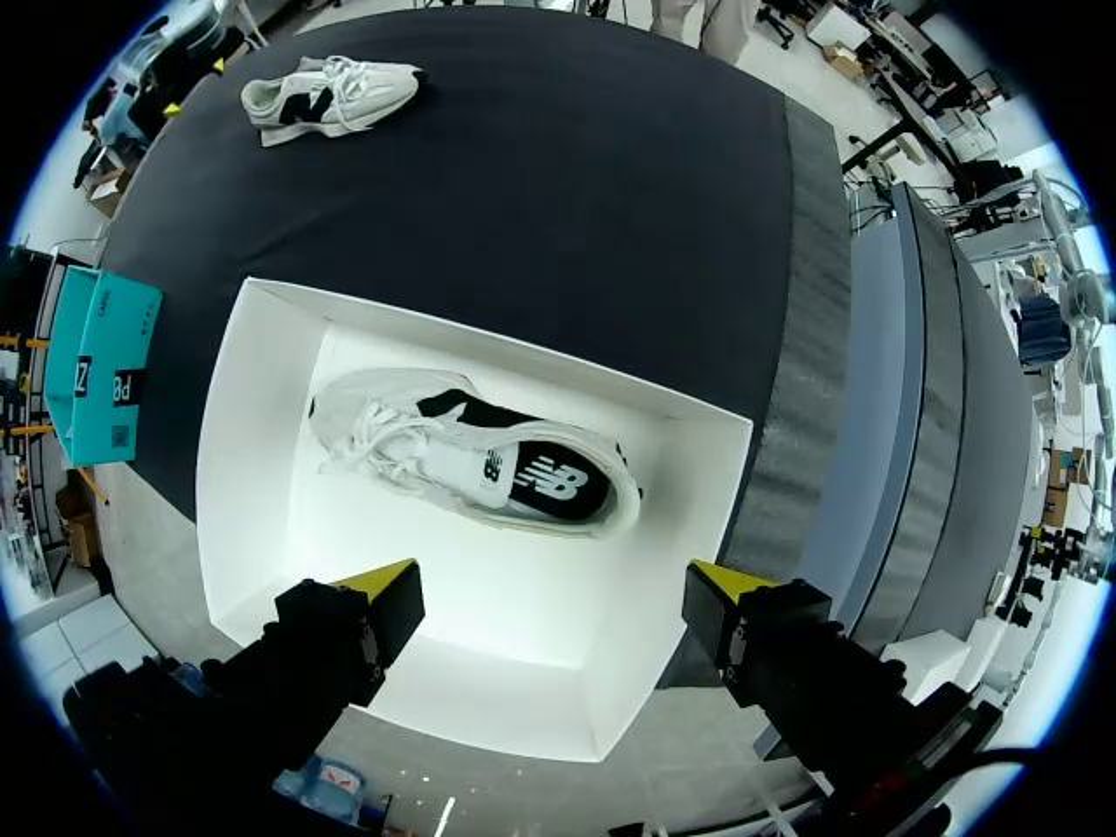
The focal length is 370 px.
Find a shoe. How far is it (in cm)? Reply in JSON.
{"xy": [412, 428], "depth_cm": 25.7}
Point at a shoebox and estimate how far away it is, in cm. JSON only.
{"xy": [544, 640], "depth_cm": 34.9}
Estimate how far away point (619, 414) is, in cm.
34.5
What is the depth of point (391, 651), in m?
0.079
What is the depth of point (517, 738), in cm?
22.3
